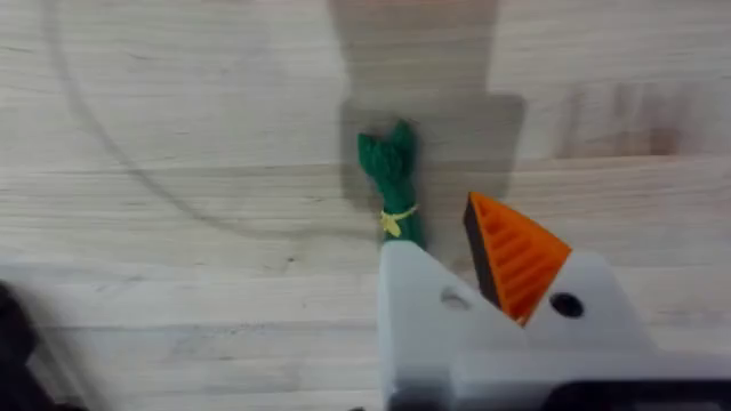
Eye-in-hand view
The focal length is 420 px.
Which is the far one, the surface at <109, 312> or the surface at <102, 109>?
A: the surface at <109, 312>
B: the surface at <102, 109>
A
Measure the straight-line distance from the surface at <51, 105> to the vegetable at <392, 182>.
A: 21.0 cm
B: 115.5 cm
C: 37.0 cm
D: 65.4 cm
A
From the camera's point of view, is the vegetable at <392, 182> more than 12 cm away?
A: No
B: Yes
B
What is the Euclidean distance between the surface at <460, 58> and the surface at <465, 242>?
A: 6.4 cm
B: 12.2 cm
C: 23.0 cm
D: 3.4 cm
B
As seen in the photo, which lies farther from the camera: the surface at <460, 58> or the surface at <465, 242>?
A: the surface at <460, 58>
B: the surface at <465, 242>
B
